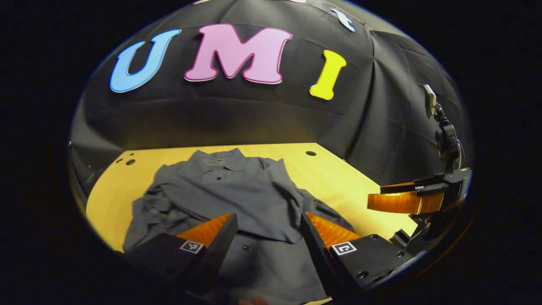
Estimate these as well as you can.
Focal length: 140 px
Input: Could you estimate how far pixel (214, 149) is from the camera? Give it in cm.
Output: 54.1
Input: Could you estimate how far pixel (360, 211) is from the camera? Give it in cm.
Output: 32.4
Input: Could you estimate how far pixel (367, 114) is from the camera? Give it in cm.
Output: 59.1
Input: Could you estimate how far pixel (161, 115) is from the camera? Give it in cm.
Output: 37.5
